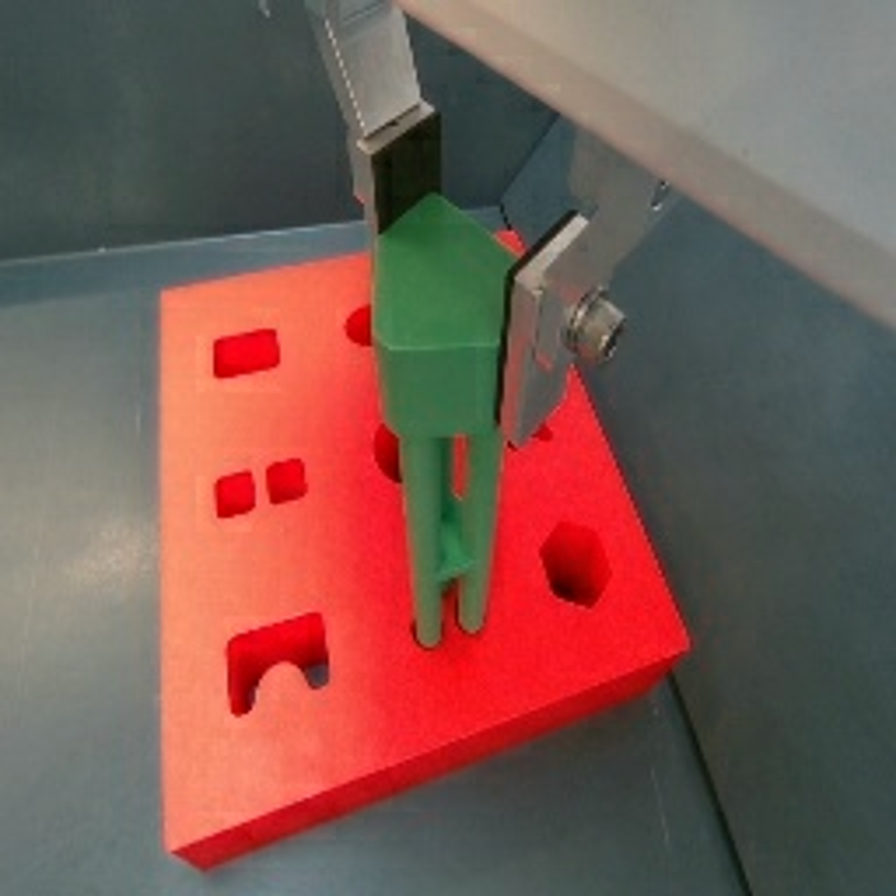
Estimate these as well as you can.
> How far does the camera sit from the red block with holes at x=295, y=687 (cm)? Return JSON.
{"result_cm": 22.8}
